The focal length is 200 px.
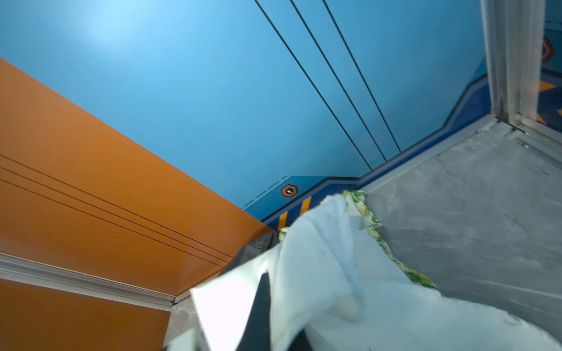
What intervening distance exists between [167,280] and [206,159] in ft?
1.953

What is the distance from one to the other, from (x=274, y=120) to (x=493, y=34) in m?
0.373

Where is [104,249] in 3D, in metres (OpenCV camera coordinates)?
(-0.517, 0.229, 0.601)

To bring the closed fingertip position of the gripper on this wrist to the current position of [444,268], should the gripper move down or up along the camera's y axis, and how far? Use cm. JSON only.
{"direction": "down", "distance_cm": 10.0}

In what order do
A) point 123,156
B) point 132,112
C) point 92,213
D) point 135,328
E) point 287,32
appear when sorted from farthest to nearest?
1. point 135,328
2. point 92,213
3. point 123,156
4. point 132,112
5. point 287,32

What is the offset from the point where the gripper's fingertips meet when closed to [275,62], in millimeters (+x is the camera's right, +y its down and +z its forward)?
(3, -216, 231)

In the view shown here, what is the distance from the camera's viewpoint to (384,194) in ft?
1.475

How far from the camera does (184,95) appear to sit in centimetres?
34.5

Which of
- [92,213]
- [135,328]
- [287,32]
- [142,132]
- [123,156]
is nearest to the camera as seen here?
[287,32]

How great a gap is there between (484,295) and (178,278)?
85.4 cm

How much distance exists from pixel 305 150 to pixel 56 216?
63.6 cm

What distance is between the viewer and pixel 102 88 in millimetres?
326

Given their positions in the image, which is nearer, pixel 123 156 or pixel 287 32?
pixel 287 32

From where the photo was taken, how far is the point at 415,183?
0.417 meters

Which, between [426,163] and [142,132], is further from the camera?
[426,163]

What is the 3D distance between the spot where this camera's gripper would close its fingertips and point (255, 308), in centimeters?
2.5

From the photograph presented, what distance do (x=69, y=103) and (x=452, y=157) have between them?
0.716 m

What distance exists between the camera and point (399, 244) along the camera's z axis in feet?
1.242

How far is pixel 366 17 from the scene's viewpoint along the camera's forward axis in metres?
0.296

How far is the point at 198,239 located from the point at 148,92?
430 millimetres

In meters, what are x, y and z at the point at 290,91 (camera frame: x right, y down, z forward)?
(0.030, -0.132, 0.356)

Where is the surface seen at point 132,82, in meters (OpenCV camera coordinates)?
(-0.235, -0.135, 0.325)

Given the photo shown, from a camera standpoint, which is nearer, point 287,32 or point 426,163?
point 287,32

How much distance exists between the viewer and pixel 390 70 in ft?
1.135

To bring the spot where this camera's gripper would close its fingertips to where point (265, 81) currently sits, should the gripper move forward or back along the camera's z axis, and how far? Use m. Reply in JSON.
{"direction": "forward", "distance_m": 0.248}

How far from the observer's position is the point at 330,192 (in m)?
0.525

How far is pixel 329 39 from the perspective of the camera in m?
0.310
